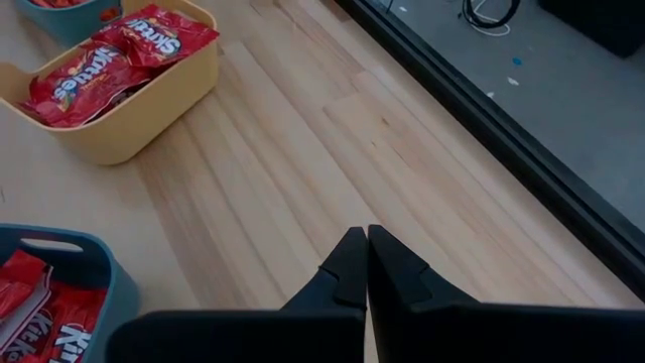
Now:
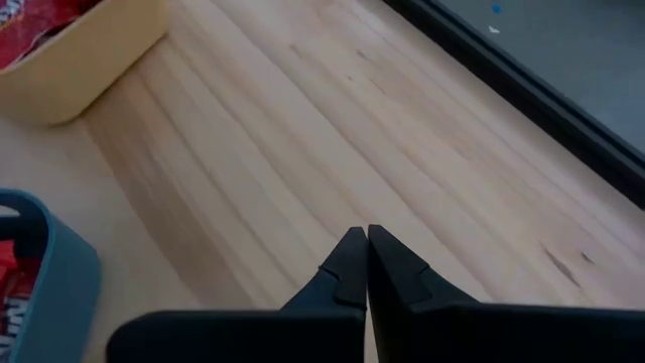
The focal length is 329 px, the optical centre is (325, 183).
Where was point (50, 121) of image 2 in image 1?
[109, 161]
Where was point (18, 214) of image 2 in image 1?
[81, 250]
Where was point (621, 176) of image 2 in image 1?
[617, 263]
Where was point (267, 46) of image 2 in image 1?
[301, 107]
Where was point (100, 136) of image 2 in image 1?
[148, 177]
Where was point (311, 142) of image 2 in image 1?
[333, 201]
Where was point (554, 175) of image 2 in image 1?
[554, 254]
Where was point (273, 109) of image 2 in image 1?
[301, 166]
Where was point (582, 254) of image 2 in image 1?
hidden
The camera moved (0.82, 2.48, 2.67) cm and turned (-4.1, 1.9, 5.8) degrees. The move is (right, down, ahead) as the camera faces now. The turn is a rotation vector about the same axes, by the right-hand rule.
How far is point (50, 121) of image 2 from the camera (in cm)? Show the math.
Match in image 1: (109, 161)
Lens distortion: small
Without the rotation = (109, 161) rotated by (4.1, -1.9, -5.8) degrees = (90, 160)
Parallax in x = 90 − 50 = 40 px
Pixels from centre = 90 − 325 = -235 px
Depth = (focal length × move right − pixels from centre × move ahead) ÷ parallax = (329 × 0.82 − (-235) × 2.67) ÷ 40 = (269.78 − (-627.45)) ÷ 40 = 897.23 ÷ 40 = 22.4 cm
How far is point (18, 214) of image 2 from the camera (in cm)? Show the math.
Match in image 1: (81, 250)
Lens distortion: small
Without the rotation = (81, 250) rotated by (4.1, -1.9, -5.8) degrees = (74, 252)
Parallax in x = 74 − 18 = 56 px
Pixels from centre = 74 − 325 = -251 px
Depth = (focal length × move right − pixels from centre × move ahead) ÷ parallax = (329 × 0.82 − (-251) × 2.67) ÷ 56 = (269.78 − (-670.17)) ÷ 56 = 939.95 ÷ 56 = 16.8 cm
